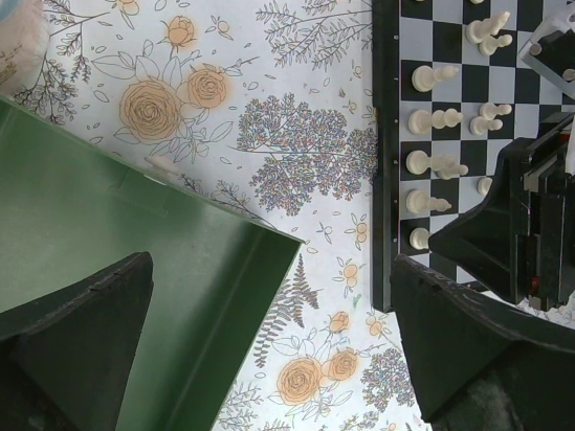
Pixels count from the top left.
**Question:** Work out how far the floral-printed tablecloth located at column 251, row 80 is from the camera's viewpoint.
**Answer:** That's 28.7 centimeters.

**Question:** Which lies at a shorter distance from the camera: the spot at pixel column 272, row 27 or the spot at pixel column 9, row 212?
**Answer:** Pretty sure it's the spot at pixel column 9, row 212.

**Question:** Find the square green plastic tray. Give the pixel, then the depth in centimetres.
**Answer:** column 63, row 196, 24.6 centimeters

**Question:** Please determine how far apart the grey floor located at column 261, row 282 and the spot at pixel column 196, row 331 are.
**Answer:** I don't see the grey floor anywhere in the frame.

